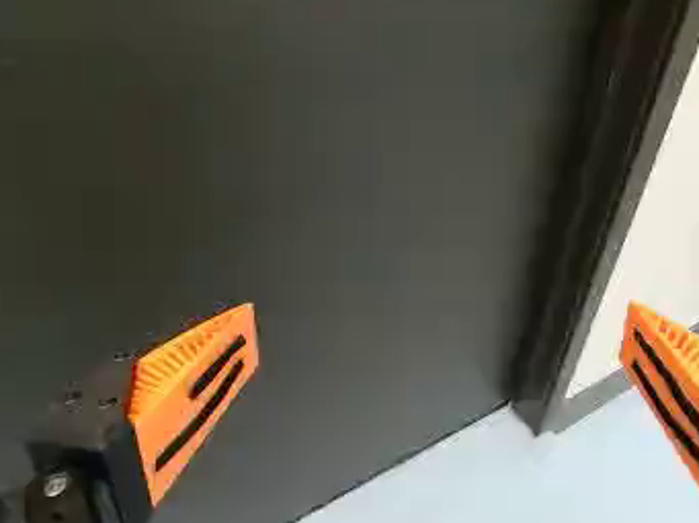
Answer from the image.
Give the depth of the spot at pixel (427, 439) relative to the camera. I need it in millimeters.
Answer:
I'd say 877 mm.
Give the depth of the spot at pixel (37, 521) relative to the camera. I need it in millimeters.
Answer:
I'd say 115 mm.
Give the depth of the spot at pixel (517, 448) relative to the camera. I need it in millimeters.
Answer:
I'd say 872 mm.
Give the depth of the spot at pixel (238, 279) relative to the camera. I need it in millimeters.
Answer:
I'd say 460 mm.
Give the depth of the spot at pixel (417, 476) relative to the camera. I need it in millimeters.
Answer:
I'd say 856 mm.
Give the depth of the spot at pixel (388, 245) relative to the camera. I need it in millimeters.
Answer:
I'd say 523 mm.
